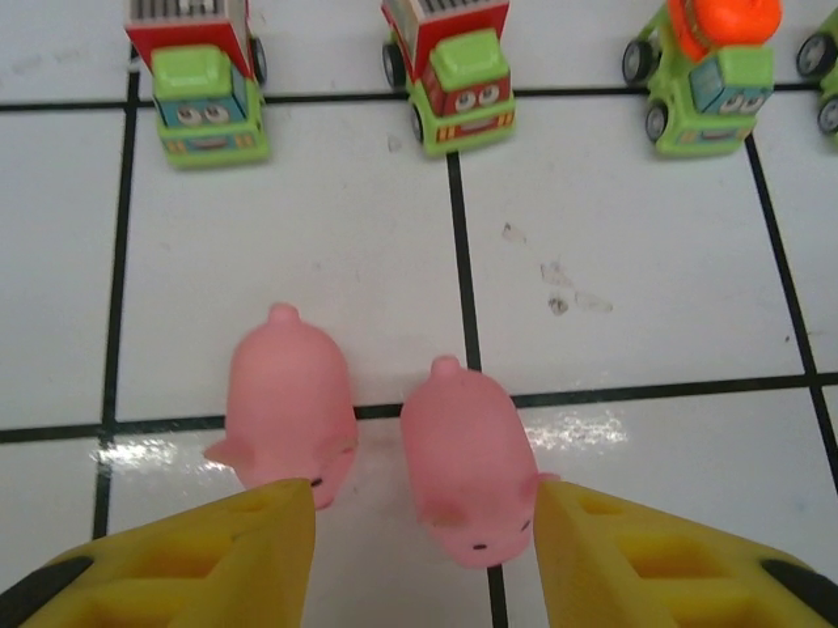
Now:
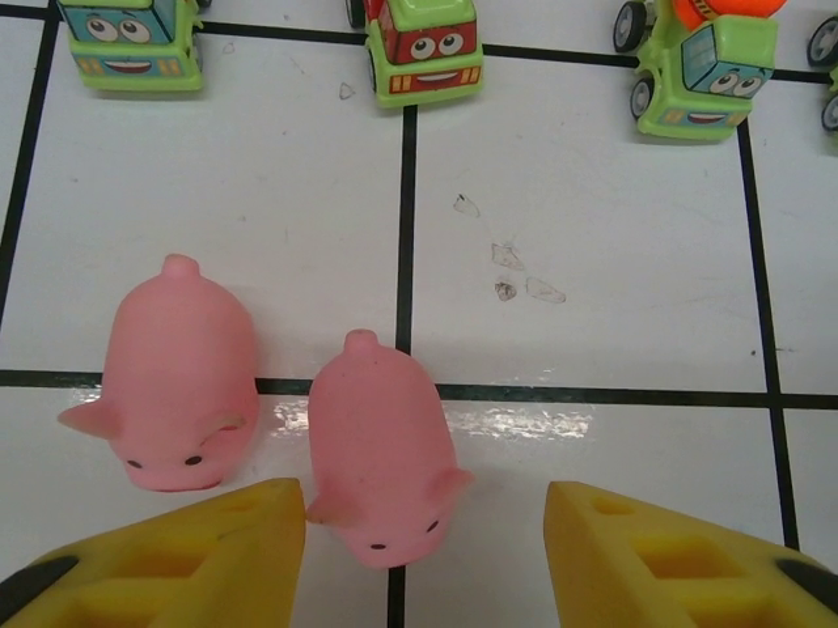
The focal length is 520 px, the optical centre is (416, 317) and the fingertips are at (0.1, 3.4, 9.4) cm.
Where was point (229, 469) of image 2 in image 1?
[339, 489]
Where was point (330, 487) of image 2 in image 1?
[434, 497]
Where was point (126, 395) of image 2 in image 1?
[253, 430]
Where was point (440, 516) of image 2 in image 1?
[530, 515]
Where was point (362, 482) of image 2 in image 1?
[461, 490]
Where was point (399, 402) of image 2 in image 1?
[489, 414]
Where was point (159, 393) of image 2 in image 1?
[283, 425]
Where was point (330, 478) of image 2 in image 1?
[432, 489]
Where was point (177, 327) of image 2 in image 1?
[290, 367]
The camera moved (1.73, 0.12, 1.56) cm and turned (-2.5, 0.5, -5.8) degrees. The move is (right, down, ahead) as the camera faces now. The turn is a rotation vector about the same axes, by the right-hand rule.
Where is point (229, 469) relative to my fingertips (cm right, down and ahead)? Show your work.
In image 1: (339, 489)
Lens distortion: small
With the camera's turn undone = (339, 489) rotated by (2.5, -0.5, 5.8) degrees = (320, 456)
Parallax in x = 320 - 229 = 91 px
Pixels from centre = 320 - 416 = -96 px
Depth = (focal length · move right - pixels from centre · move ahead) / parallax = (520 · 1.73 - (-96) · 1.56) / 91 = (899.6 - (-149.76)) / 91 = 1049.36 / 91 = 11.5 cm
Right of the camera = (x - centre x) · depth / focal length = (229 - 416) · 11.5 / 520 = -4.1 cm
Down from the camera = (y - centre y) · depth / focal length = (469 - 317) · 11.5 / 520 = 3.4 cm
From the fingertips = (right, down, depth) - fingertips = (-4.1, 3.4, 11.5) - (0.1, 3.4, 9.4) = (-4.2, 0.0, 2.1) cm
Between the fingers? no
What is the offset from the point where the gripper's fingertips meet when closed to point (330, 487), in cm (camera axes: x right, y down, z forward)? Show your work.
In image 1: (434, 497)
Lens distortion: small
With the camera's turn undone = (434, 497) rotated by (2.5, -0.5, 5.8) degrees = (412, 473)
Parallax in x = 412 - 330 = 82 px
Pixels from centre = 412 - 416 = -4 px
Depth = (focal length · move right - pixels from centre · move ahead) / parallax = (520 · 1.73 - (-4) · 1.56) / 82 = (899.6 - (-6.24)) / 82 = 905.84 / 82 = 11.0 cm
Right of the camera = (x - centre x) · depth / focal length = (330 - 416) · 11.0 / 520 = -1.8 cm
Down from the camera = (y - centre y) · depth / focal length = (487 - 317) · 11.0 / 520 = 3.6 cm
From the fingertips = (right, down, depth) - fingertips = (-1.8, 3.6, 11.0) - (0.1, 3.4, 9.4) = (-1.9, 0.2, 1.6) cm
Between the fingers? maybe
